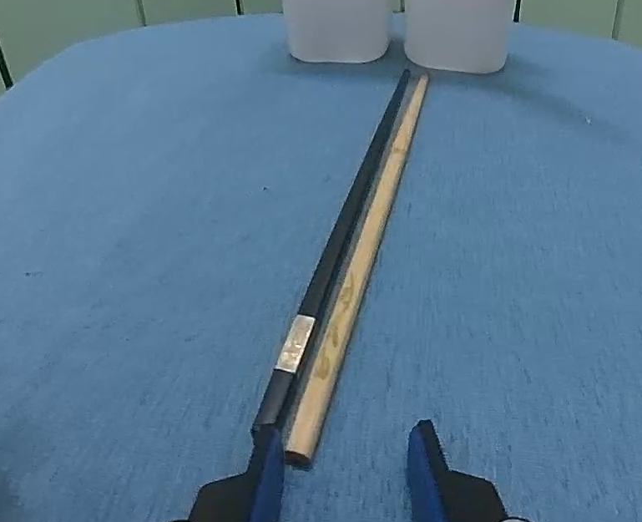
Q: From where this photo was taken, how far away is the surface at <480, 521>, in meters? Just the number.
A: 0.078
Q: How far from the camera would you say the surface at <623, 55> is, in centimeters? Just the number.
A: 33.0
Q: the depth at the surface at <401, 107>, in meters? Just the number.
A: 0.258
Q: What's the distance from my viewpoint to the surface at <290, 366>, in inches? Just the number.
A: 5.5
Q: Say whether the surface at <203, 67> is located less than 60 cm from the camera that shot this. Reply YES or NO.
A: YES
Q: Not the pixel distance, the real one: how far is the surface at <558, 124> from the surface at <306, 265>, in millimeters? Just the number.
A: 161
